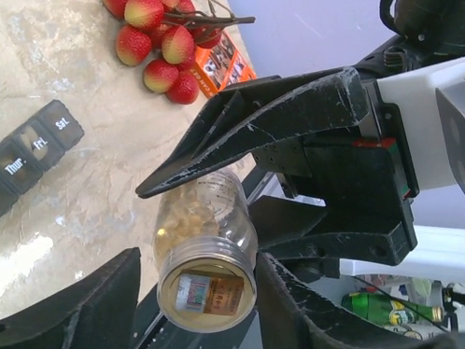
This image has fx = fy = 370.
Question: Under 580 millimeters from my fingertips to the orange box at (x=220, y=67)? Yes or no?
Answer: yes

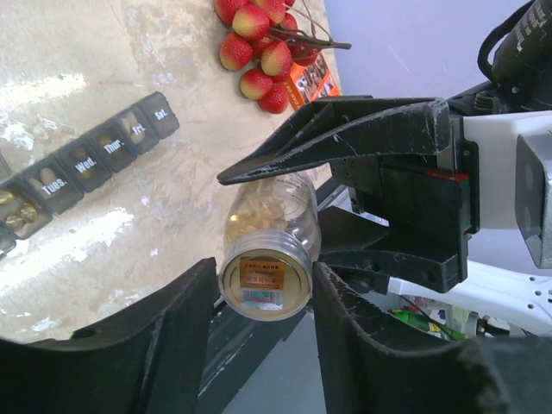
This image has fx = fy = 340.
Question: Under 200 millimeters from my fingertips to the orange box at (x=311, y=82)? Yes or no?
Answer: no

